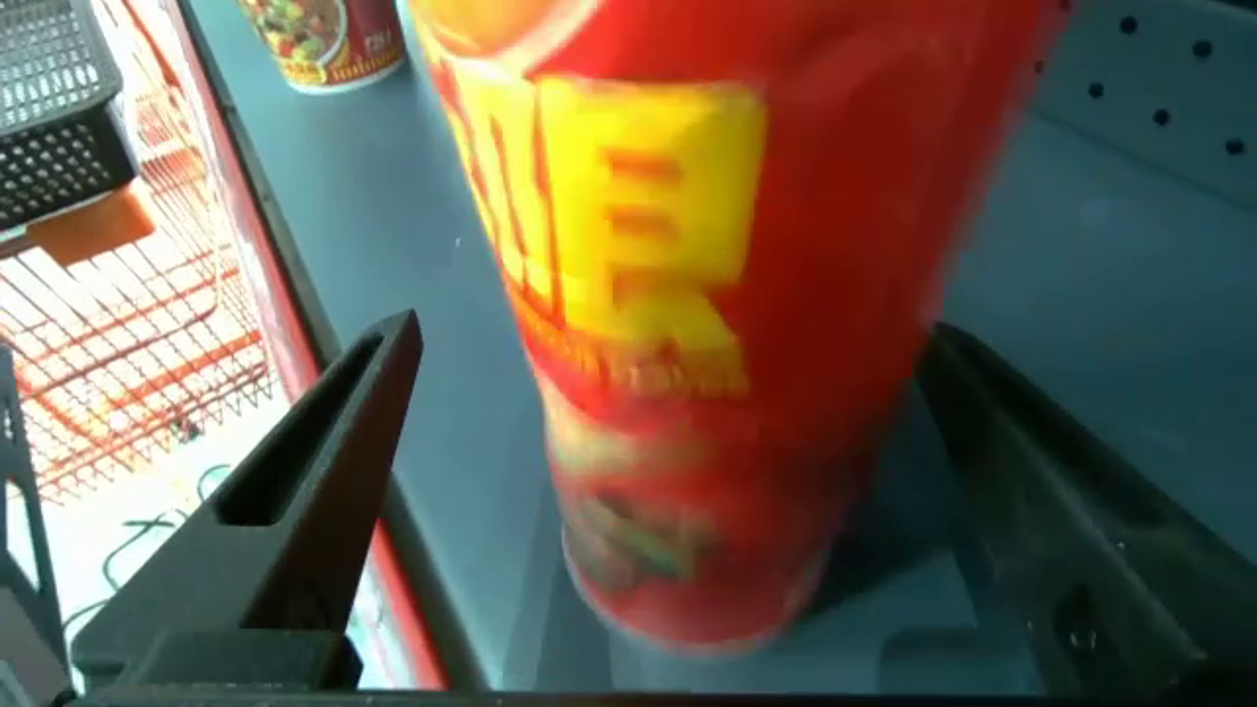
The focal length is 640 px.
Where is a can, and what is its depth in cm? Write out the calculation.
Position in the image: (334, 40)
Opposite edges: (268, 47), (403, 47)
Size in pixels = 403 − 268 = 135 px
Real size ≈ 6.5 cm
Depth = focal length × real size / size in pixels = 640 × 6.5 / 135 = 30.8 cm
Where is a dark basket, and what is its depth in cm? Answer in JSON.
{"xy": [67, 160], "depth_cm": 51.1}
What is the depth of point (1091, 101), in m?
0.254
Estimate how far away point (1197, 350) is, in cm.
21.1
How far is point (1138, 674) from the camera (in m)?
0.070
